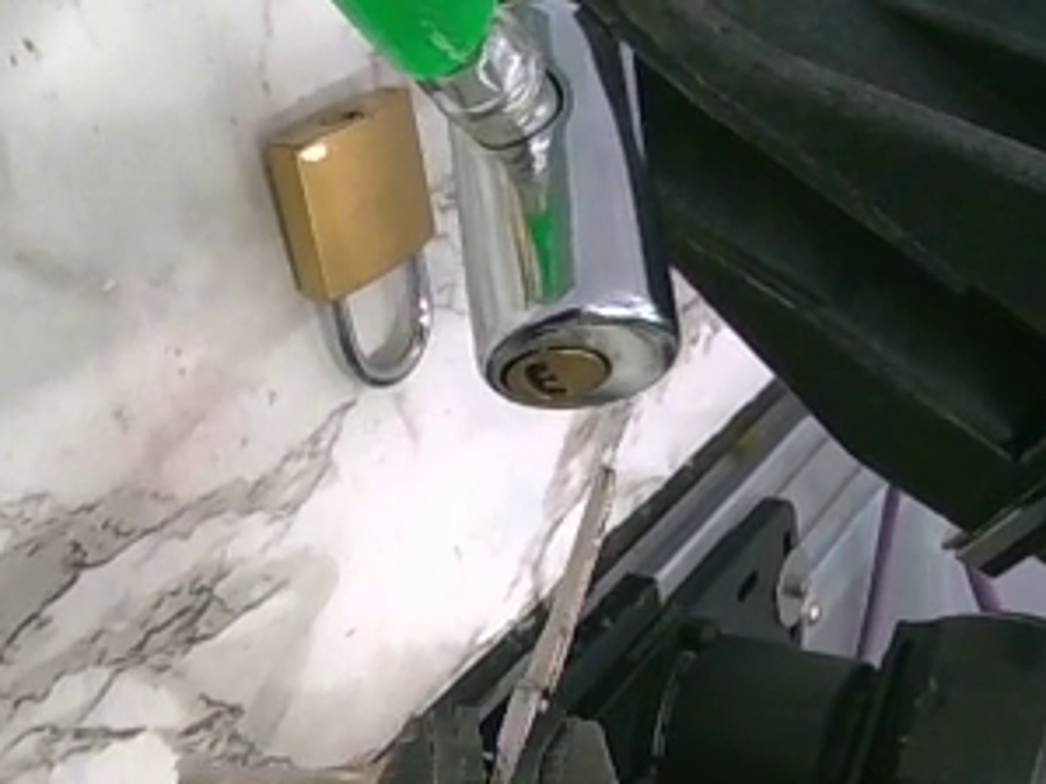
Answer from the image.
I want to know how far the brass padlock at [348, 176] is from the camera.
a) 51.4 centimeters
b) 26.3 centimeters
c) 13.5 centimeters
b
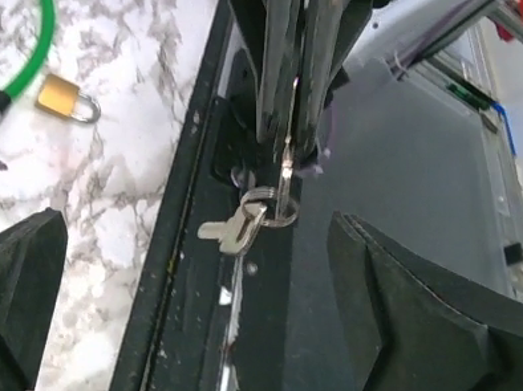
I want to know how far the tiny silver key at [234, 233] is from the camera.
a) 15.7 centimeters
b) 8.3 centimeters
a
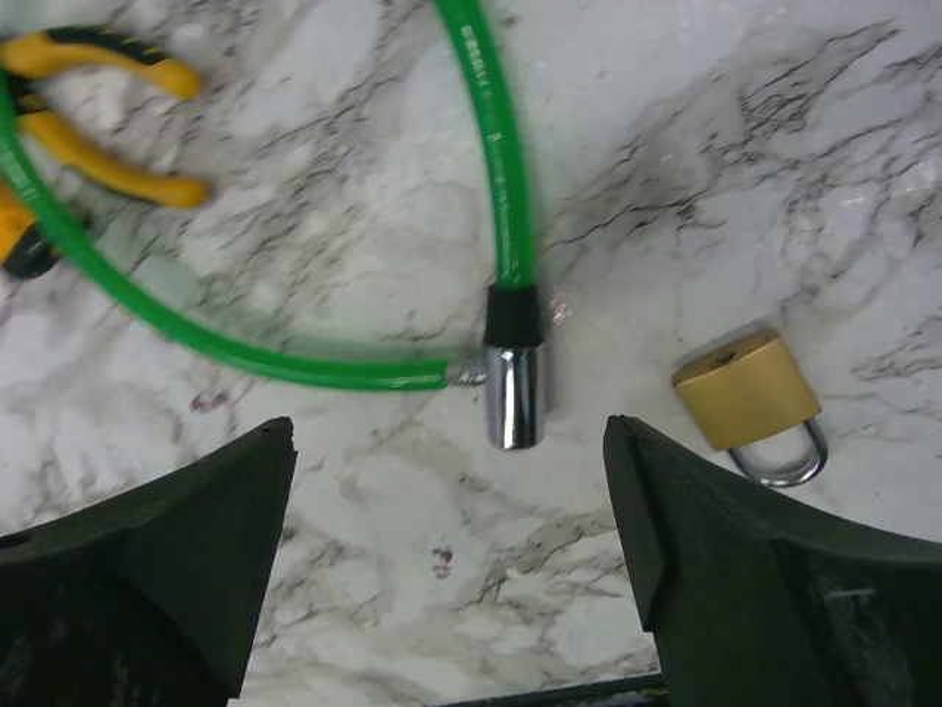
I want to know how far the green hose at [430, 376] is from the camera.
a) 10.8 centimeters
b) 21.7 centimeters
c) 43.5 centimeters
b
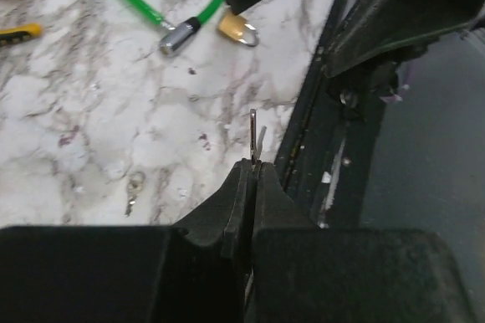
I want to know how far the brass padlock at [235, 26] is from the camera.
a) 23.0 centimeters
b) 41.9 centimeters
b
